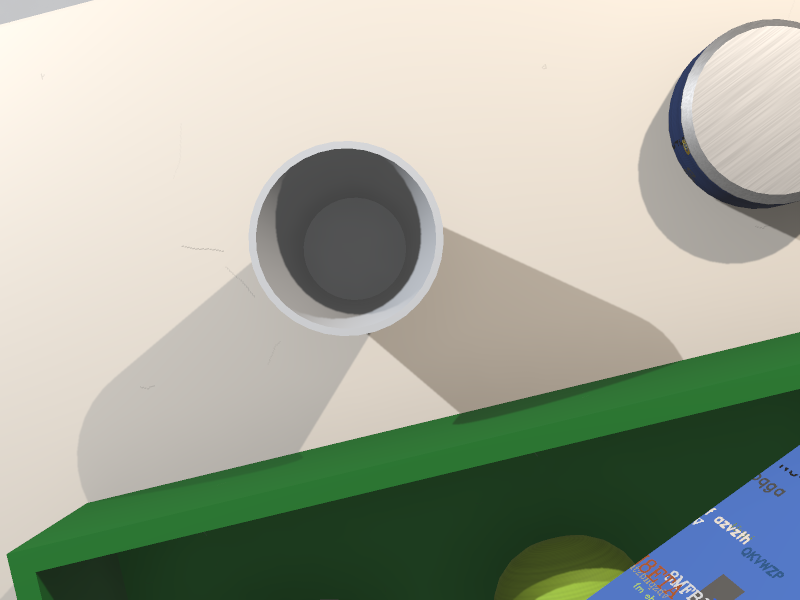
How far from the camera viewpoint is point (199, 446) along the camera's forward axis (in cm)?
58.8

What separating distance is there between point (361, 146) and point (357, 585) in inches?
8.67

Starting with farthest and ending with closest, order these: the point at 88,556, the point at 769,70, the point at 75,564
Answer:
the point at 769,70 > the point at 75,564 > the point at 88,556

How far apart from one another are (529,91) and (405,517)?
214mm

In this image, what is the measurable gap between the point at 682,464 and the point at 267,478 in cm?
20.5

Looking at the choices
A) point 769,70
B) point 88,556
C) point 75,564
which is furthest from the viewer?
point 769,70

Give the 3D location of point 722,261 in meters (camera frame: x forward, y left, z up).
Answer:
(0.588, -0.156, 0.019)

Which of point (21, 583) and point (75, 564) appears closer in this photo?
point (21, 583)

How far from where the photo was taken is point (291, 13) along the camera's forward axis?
58.9 cm

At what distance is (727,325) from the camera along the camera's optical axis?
58.8 cm

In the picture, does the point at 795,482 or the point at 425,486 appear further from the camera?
the point at 425,486

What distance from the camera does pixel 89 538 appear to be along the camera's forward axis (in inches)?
18.43

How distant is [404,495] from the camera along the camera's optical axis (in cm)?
58.5

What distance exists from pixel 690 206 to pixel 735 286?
44 mm

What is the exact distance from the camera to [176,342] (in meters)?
0.588

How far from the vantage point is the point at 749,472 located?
58.5 centimetres

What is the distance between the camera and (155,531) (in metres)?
0.468

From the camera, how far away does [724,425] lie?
0.585m

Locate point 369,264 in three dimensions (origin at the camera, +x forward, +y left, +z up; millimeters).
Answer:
(584, 15, 17)

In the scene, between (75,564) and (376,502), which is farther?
(376,502)

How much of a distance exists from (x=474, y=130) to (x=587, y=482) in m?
0.178

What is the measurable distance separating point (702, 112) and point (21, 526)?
0.377 meters

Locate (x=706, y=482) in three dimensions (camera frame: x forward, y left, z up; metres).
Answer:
(0.585, -0.147, -0.088)
